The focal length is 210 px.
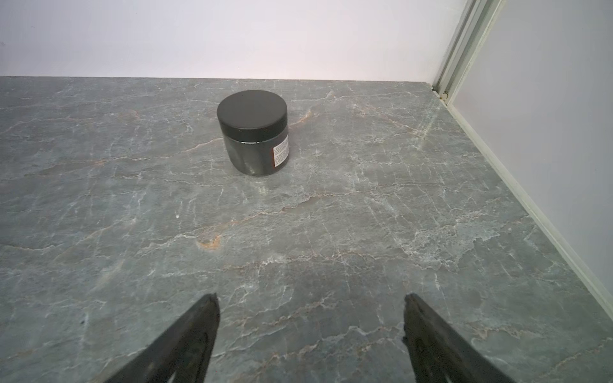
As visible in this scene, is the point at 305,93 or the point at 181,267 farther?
the point at 305,93

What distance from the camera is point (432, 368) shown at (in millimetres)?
78

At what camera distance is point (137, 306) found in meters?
0.156

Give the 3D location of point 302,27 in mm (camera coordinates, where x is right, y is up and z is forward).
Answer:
(-8, 232, 337)

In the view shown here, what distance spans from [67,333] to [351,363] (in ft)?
0.630

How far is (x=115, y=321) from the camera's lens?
0.150 meters

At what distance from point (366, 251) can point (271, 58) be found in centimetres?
33.1

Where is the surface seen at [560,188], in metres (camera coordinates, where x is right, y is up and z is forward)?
(0.262, -0.003, 0.222)

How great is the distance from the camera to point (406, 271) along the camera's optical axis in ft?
0.583

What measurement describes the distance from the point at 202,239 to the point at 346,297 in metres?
0.131

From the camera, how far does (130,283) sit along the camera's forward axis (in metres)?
0.166

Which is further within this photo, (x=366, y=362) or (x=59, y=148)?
(x=59, y=148)

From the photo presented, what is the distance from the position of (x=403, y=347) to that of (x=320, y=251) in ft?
0.273

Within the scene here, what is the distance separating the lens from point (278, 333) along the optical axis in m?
0.148

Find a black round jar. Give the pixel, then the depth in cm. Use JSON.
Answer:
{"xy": [253, 132], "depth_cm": 19.6}

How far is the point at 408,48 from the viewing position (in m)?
0.361

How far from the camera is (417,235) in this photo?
0.199 metres
